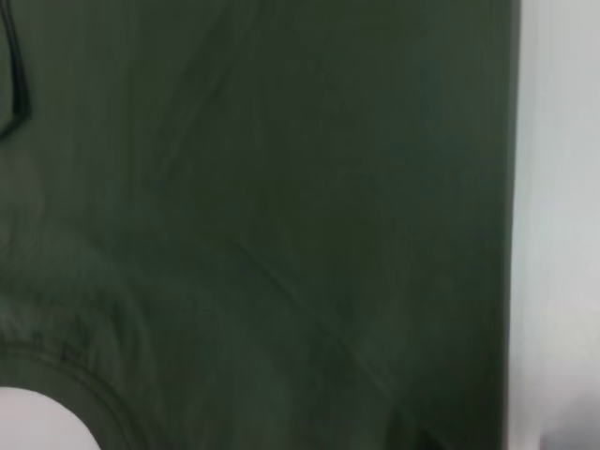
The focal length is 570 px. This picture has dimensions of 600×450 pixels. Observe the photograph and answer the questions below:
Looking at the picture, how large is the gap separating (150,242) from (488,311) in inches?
6.72

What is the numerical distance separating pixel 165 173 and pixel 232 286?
0.231ft

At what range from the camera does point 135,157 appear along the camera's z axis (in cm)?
29.9

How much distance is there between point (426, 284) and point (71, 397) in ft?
0.72

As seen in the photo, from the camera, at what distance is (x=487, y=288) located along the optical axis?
0.655 feet

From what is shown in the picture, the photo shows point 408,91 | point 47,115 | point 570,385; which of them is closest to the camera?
point 570,385

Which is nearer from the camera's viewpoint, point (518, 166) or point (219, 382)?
point (518, 166)

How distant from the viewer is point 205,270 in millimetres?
270

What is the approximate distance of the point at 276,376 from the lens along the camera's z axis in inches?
9.69

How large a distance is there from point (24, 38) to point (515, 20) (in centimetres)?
29.5

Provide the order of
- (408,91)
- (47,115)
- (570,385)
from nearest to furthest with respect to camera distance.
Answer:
1. (570,385)
2. (408,91)
3. (47,115)

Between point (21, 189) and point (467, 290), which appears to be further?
point (21, 189)

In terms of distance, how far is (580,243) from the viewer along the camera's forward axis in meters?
0.18

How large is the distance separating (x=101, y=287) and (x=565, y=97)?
24.2 cm

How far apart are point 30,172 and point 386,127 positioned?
9.26 inches

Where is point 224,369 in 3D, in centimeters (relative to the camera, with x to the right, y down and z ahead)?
(-3.7, 6.6, 26.1)

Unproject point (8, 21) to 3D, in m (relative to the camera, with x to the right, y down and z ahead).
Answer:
(-0.189, -0.131, 0.365)

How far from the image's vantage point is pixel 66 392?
12.71 inches

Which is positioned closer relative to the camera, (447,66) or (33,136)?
(447,66)

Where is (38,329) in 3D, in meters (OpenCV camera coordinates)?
(-0.156, 0.060, 0.336)

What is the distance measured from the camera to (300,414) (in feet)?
0.79

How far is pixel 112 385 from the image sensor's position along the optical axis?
30.2cm

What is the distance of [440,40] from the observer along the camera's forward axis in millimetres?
210
